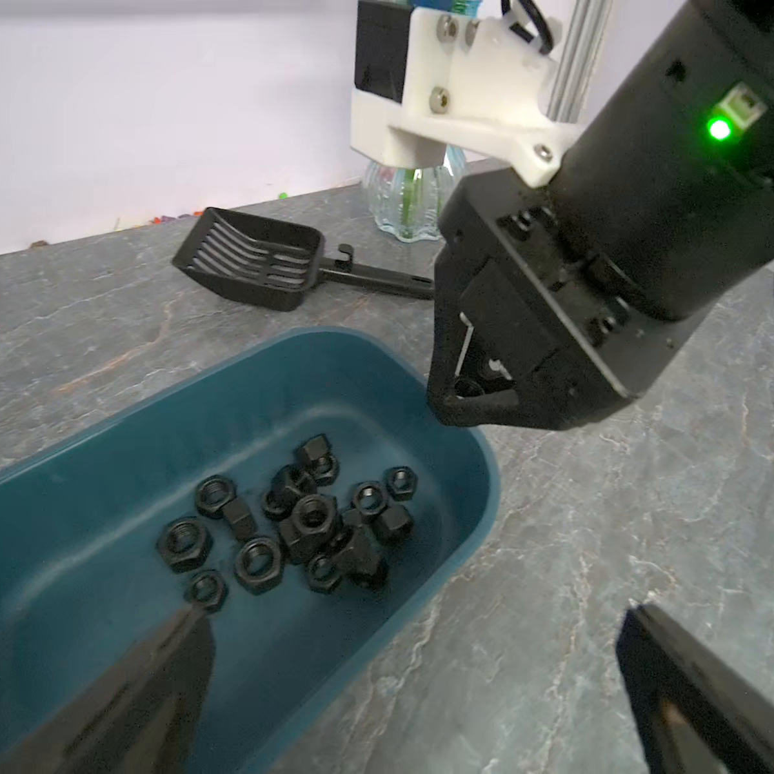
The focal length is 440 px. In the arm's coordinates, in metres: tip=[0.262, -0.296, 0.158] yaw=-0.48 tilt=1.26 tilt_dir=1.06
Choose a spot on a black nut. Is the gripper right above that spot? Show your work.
Black nut: pixel (186, 541)
Going straight down, the gripper lands at: (376, 743)
Error right in the image ≈ -0.110 m
Error up in the image ≈ 0.082 m
Image right, in the arm's axes = (cos(yaw), sin(yaw)) = (cos(-0.48), sin(-0.48)) = (0.887, -0.462)
Image up, in the arm's axes = (-sin(yaw), cos(yaw)) = (0.462, 0.887)
Move = error right · image right + error up · image up = -0.110 · (0.887, -0.462) + 0.082 · (0.462, 0.887) = (-0.060, 0.124) m
New position = tip + move = (0.262, -0.296) + (-0.060, 0.124) = (0.202, -0.172) m
Length of the move = √((-0.060)² + 0.124²) = 0.138 m
Lined up (within 0.02 m)? 0.138 ≥ 0.02, so no
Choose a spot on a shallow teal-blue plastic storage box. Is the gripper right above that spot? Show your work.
Shallow teal-blue plastic storage box: pixel (26, 582)
Going straight down, the gripper lands at: (376, 743)
Error right in the image ≈ -0.179 m
Error up in the image ≈ 0.058 m
Image right, in the arm's axes = (cos(yaw), sin(yaw)) = (cos(-0.48), sin(-0.48)) = (0.887, -0.462)
Image up, in the arm's axes = (-sin(yaw), cos(yaw)) = (0.462, 0.887)
Move = error right · image right + error up · image up = -0.179 · (0.887, -0.462) + 0.058 · (0.462, 0.887) = (-0.132, 0.134) m
New position = tip + move = (0.262, -0.296) + (-0.132, 0.134) = (0.130, -0.162) m
Length of the move = √((-0.132)² + 0.134²) = 0.188 m
Lined up (within 0.02 m)? 0.188 ≥ 0.02, so no
